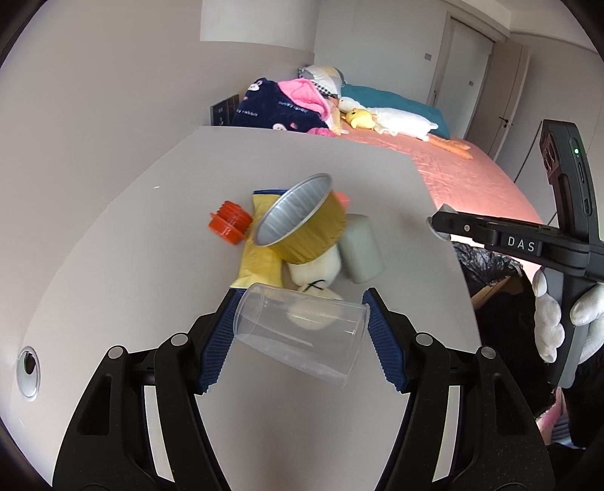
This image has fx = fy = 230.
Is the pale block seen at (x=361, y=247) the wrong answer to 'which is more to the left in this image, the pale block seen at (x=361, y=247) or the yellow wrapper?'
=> yes
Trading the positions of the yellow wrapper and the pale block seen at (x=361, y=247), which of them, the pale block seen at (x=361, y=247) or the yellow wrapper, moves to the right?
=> the yellow wrapper
